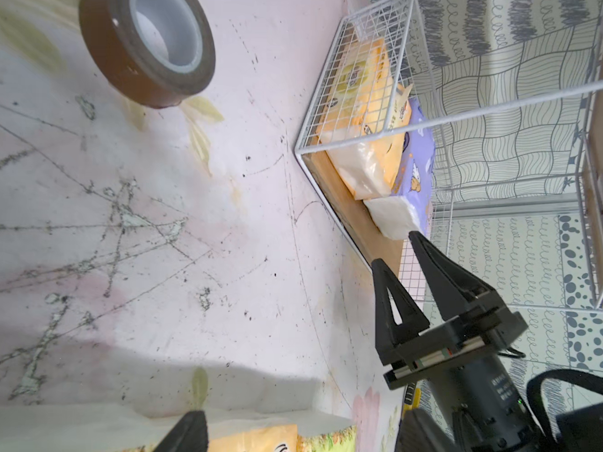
Query: How much does the wrist need to advance for the fingertips to be even with the brown tape roll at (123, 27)? Use centimetres.
Result: 9.5
Query: Is the tool tip left of the brown tape roll? Return a boolean.
Result: False
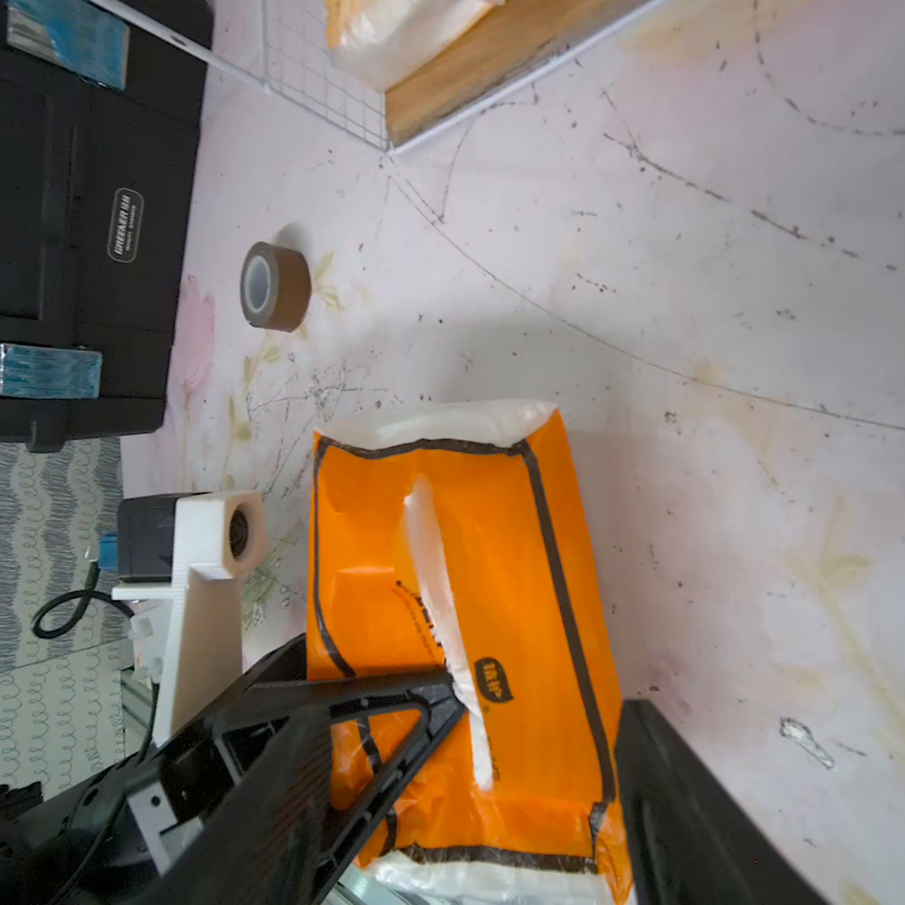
Query: How much does the wrist need to advance for the fingertips to be even with the brown tape roll? Use centimetres.
Result: 29.6
Query: Is the tool tip left of the orange pack? Return a boolean.
Result: True
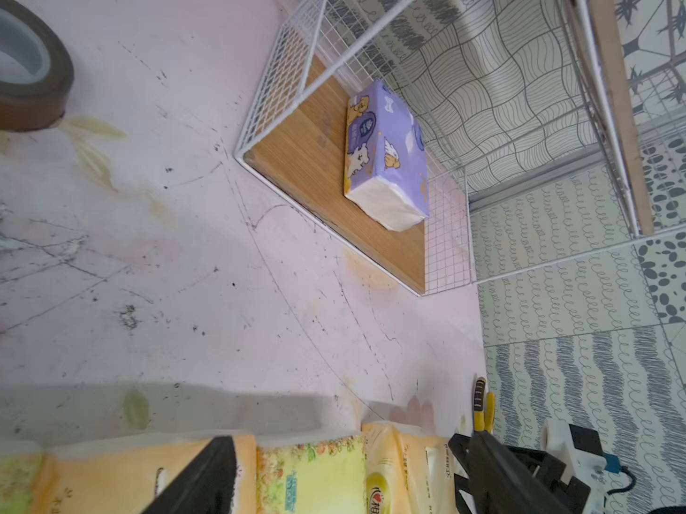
Query: How much does the wrist need to advance for the fingertips to be even with the purple pack? Use centimetres.
Result: 29.4
Query: Is the tool tip left of the purple pack? Return a boolean.
Result: True
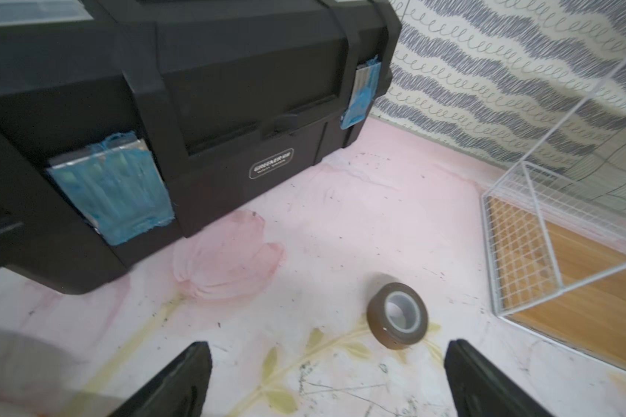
Query: How much does the wrist need to advance for the fingertips to be even with the brown tape roll? Use centimetres.
Result: 11.7
Query: Is the tool tip left of the brown tape roll? Return a boolean.
Result: True
